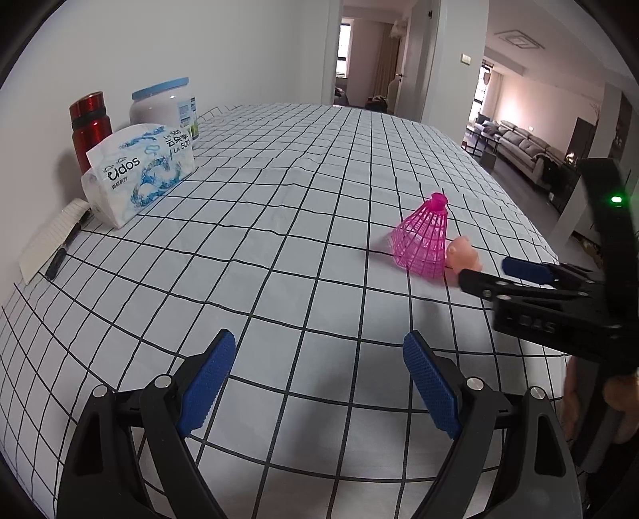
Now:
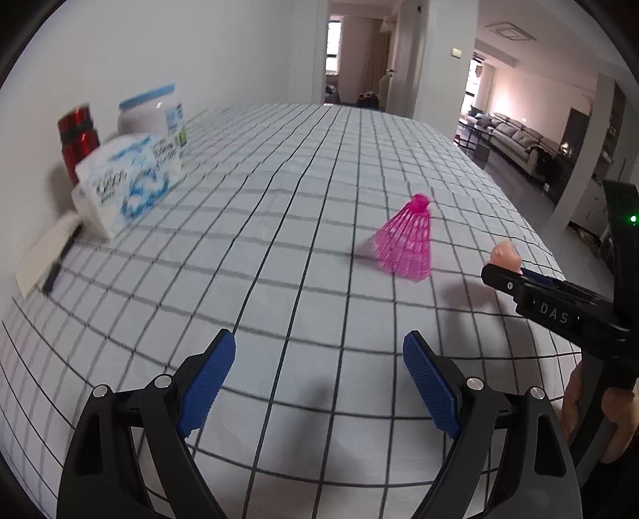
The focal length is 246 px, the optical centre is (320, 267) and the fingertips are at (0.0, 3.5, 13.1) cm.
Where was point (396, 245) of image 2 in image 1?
[411, 242]
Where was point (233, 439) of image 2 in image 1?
[247, 431]
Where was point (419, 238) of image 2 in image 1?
[435, 237]
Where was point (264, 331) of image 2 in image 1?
[280, 321]
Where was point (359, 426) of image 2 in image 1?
[376, 419]
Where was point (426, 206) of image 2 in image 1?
[444, 205]
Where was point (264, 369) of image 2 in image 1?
[279, 359]
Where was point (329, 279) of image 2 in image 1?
[345, 272]
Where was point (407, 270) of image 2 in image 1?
[422, 267]
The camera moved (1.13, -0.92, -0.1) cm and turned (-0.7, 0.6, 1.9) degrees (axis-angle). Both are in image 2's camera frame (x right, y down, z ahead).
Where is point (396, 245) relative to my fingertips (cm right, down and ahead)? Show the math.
Same point in image 1: (411, 242)
Lens distortion: too large to triangulate
Depth ≈ 21.1 cm
Right of the camera ≈ 6.8 cm
Down from the camera ≈ -2.0 cm
Offset = (right, down, depth) − fingertips = (6.8, -2.0, 21.1) − (0.0, 3.5, 13.1) = (6.8, -5.5, 8.0) cm
Would the fingertips close on that exact spot? no
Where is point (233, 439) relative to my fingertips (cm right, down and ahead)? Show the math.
Same point in image 1: (247, 431)
Lens distortion: too large to triangulate
Depth ≈ 11.5 cm
Right of the camera ≈ -5.3 cm
Down from the camera ≈ 10.5 cm
Offset = (right, down, depth) − fingertips = (-5.3, 10.5, 11.5) − (0.0, 3.5, 13.1) = (-5.3, 7.0, -1.6) cm
Would the fingertips close on that exact spot? no
